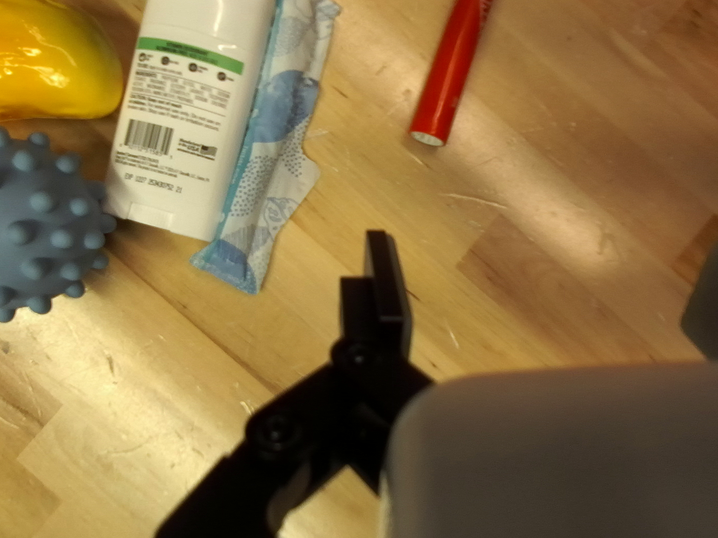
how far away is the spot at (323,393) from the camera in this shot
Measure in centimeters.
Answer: Roughly 10.1 centimeters
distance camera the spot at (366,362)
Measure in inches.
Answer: Roughly 4.0 inches
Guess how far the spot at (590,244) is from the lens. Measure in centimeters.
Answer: Roughly 27.0 centimeters
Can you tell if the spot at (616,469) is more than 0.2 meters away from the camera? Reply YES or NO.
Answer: NO
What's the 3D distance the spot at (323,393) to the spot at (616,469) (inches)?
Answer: Roughly 2.0 inches
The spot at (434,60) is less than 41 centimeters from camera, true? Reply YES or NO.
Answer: YES
